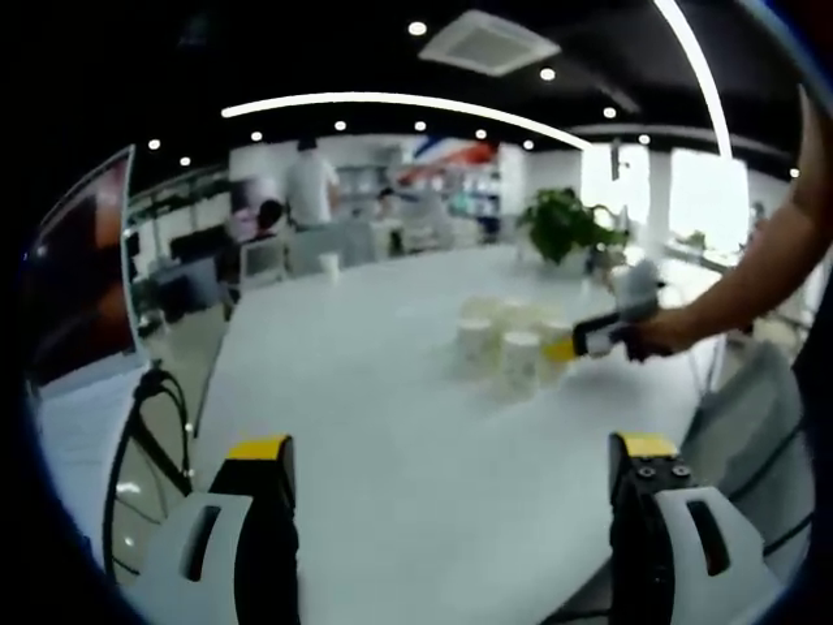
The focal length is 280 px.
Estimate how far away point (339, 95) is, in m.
2.568
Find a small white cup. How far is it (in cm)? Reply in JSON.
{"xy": [328, 261], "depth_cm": 93.0}
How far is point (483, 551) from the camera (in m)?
0.177
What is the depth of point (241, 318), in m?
0.671
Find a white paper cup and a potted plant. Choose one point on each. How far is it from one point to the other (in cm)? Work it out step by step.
White paper cup: pixel (518, 345), depth ≈ 34.4 cm
Potted plant: pixel (565, 233), depth ≈ 81.6 cm
Offset across the image ≈ 43.6 cm
Depth offset = 81.6 - 34.4 = 47.2 cm
Straight-line distance = √(offset across the image² + depth offset²) = √(43.6² + 47.2²) = 64.3 cm
